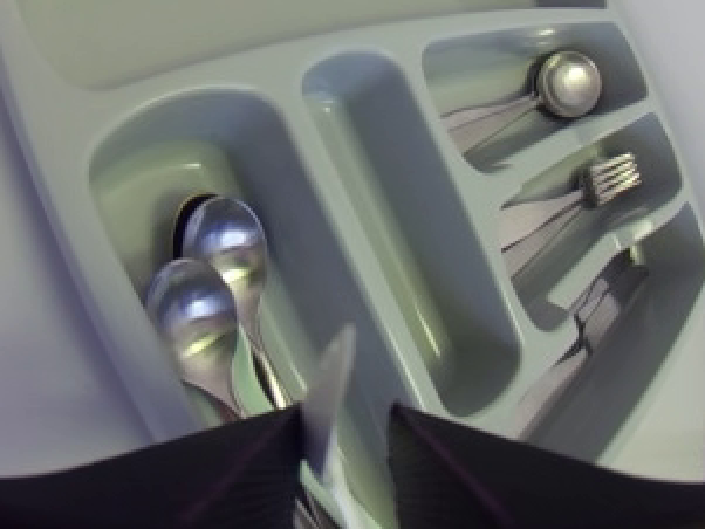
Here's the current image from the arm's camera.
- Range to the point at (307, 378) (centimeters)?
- 17.2 cm
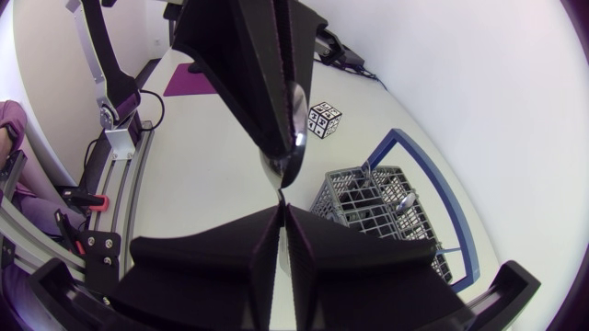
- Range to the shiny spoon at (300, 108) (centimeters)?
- 7.1 cm
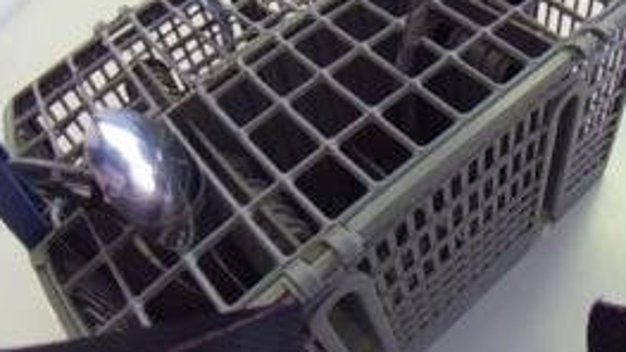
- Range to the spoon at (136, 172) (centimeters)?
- 11.8 cm
